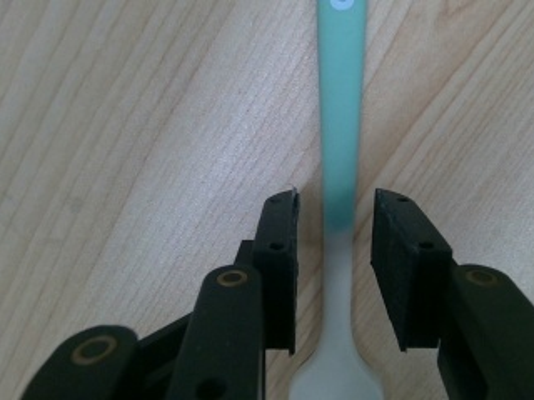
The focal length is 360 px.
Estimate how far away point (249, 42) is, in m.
0.113
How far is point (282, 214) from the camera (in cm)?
8.5
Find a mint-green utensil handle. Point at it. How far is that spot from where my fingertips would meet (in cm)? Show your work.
Where the fingertips would meet: pixel (329, 224), depth ≈ 11.4 cm
Mint-green utensil handle: pixel (336, 102), depth ≈ 10.9 cm
Ahead = object depth − fingertip depth = 10.9 − 11.4 = -0.5 cm
Right of the fingertips ≈ 0.2 cm
Down from the fingertips ≈ -3.7 cm
Total distance = √(ahead² + right² + down²) = √((-0.5)² + 0.2² + (-3.7)²) = 3.7 cm
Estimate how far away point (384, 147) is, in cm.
11.4
